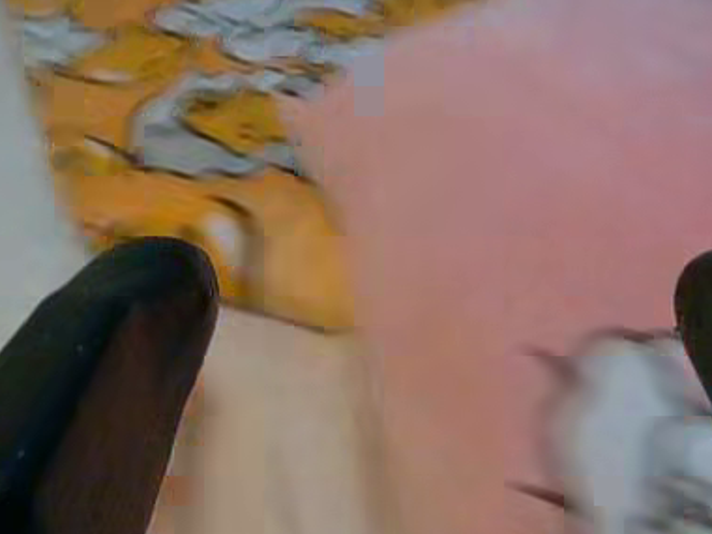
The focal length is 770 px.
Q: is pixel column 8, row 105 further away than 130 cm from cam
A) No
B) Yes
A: A
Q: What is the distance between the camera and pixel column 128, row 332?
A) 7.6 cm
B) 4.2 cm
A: A
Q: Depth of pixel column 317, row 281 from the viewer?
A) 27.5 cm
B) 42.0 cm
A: B
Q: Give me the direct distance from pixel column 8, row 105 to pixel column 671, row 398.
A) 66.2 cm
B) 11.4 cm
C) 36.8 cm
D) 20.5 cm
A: A
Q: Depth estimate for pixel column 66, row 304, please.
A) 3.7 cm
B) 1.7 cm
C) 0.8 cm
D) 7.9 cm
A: D
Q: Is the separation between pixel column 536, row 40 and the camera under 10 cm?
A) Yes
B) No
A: B
